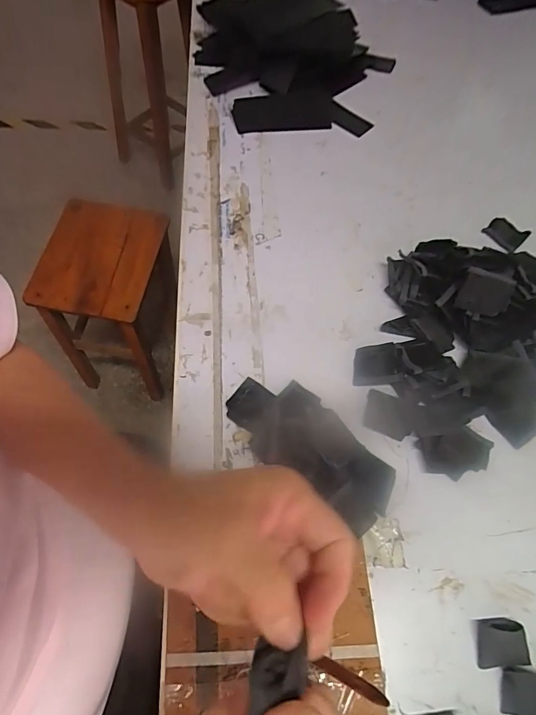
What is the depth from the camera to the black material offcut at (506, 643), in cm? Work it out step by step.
Edges: (475, 644), (527, 644)
True span across the line of sight ~ 4.5 cm
Span in the image = 527 - 475 = 52 px
Focal length ~ 390 px
Distance from the camera = focal length * true span / span in the image = 390 * 4.5 / 52 = 33.8 cm
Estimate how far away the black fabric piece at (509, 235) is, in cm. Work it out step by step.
Edges: (491, 220), (522, 244)
True span across the line of sight ~ 5.4 cm
Span in the image = sqrt((522 - 491)**2 + (244 - 220)**2) = 39 px
Distance from the camera = focal length * true span / span in the image = 390 * 5.4 / 39 = 54.0 cm
